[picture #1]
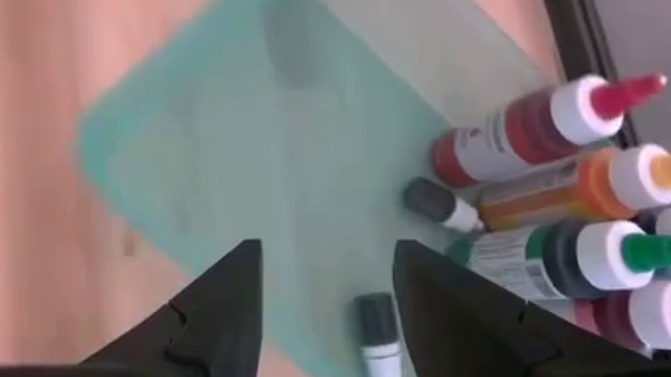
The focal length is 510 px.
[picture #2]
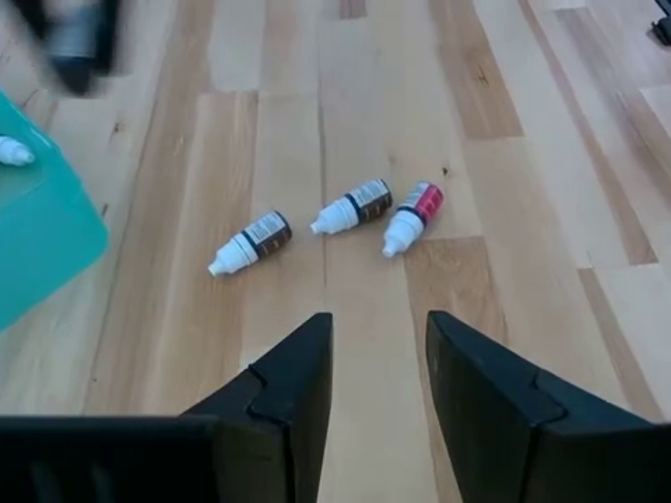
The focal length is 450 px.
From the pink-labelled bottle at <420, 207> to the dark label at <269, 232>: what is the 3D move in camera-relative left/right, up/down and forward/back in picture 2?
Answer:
Left 81 mm, then down 14 mm, then back 1 mm
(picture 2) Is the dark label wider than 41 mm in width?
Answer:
No
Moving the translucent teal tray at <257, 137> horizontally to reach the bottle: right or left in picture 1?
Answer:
Right
